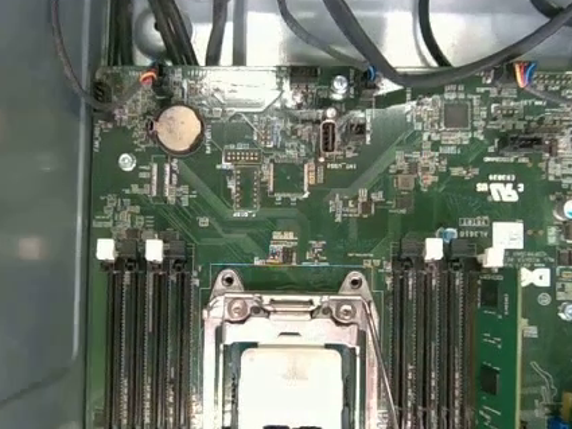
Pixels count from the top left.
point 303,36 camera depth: 248 mm
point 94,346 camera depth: 230 mm
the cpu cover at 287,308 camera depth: 227 mm
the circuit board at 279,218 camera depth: 236 mm
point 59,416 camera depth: 208 mm
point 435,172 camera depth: 239 mm
